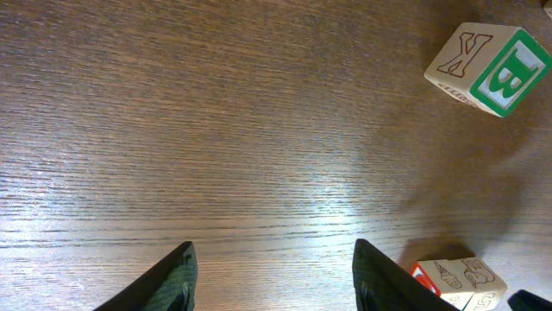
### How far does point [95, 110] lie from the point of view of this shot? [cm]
12.4 cm

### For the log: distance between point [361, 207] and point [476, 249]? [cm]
13.1 cm

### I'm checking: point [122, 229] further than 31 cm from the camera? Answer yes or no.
No

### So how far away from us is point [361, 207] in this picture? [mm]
184 mm

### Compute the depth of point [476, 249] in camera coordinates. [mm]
234 mm

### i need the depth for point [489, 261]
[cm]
24.7 cm

